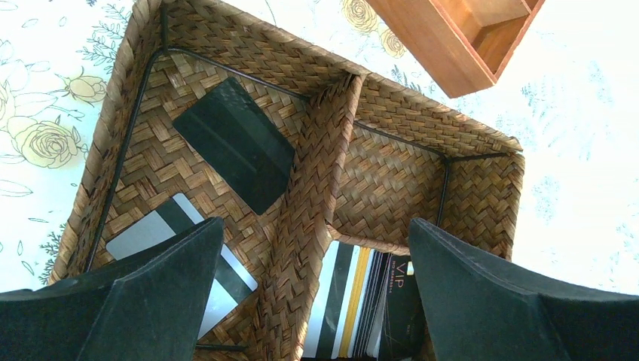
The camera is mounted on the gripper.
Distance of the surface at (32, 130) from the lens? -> 17.8 centimeters
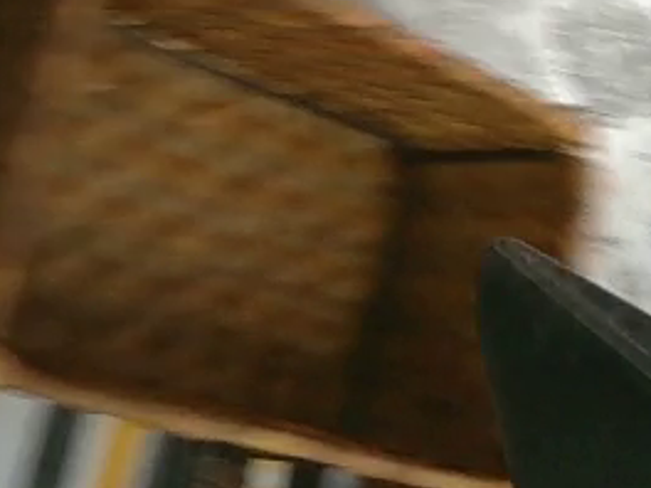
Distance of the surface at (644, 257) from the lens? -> 41.6 centimeters
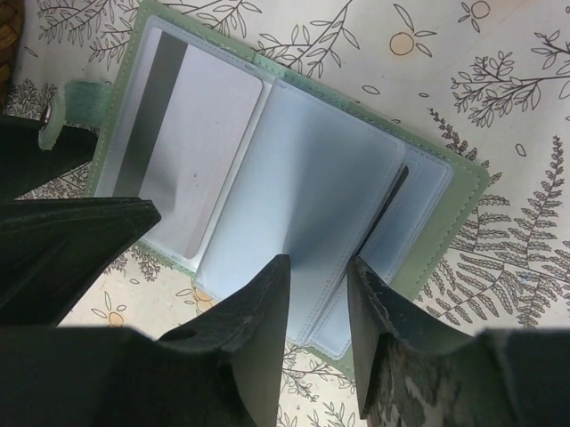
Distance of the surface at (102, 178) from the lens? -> 19.2 centimeters
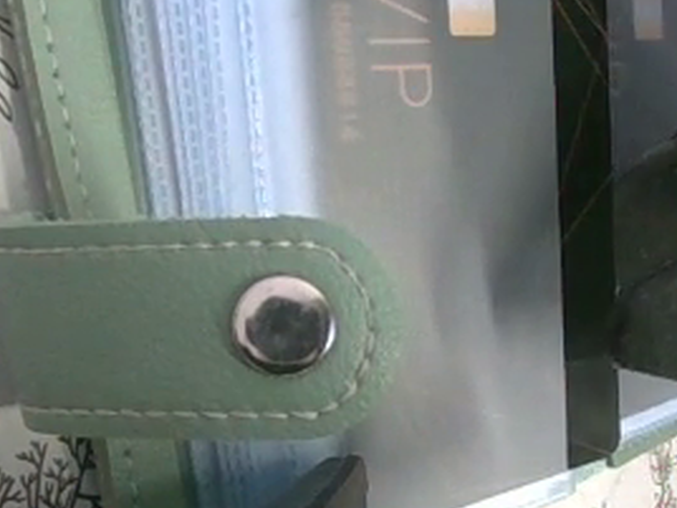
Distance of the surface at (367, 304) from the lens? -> 10.5 centimeters
